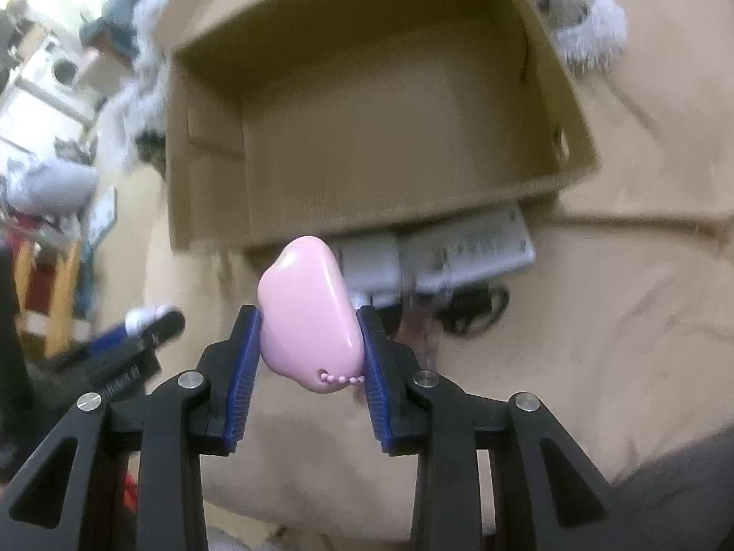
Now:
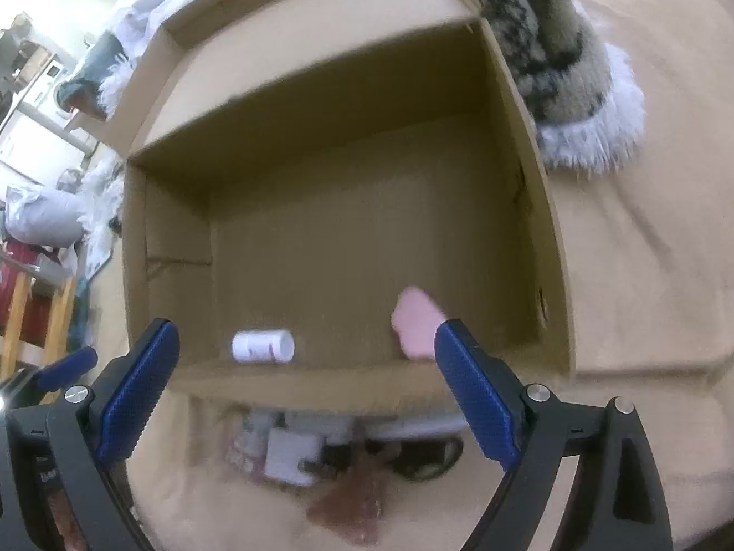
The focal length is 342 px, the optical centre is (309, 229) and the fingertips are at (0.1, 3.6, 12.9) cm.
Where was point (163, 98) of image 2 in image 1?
[204, 7]
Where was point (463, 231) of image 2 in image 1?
[479, 103]
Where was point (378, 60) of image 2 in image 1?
out of view
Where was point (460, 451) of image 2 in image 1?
[506, 301]
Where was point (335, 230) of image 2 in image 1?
[366, 109]
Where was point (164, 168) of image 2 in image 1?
[206, 62]
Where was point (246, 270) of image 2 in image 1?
[281, 158]
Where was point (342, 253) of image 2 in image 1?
[373, 127]
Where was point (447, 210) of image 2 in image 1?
[464, 87]
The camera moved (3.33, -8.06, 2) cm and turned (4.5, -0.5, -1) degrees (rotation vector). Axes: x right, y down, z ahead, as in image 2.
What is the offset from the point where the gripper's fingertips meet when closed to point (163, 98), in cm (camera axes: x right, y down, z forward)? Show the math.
In image 1: (204, 7)
Lens distortion: too large to triangulate
Estimated depth ≈ 27.6 cm
Right of the camera ≈ -13.4 cm
Down from the camera ≈ -11.9 cm
Offset = (right, down, depth) - fingertips = (-13.4, -11.9, 27.6) - (0.1, 3.6, 12.9) = (-13.5, -15.5, 14.7) cm
If I closed now, would that point be between the fingertips? no
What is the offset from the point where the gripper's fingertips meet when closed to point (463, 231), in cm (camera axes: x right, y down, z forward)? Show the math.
In image 1: (479, 103)
Lens distortion: too large to triangulate
Estimated depth ≈ 22.2 cm
Right of the camera ≈ 10.8 cm
Down from the camera ≈ 0.2 cm
Offset = (right, down, depth) - fingertips = (10.8, 0.2, 22.2) - (0.1, 3.6, 12.9) = (10.7, -3.4, 9.3) cm
If I closed now, would that point be between the fingertips? no
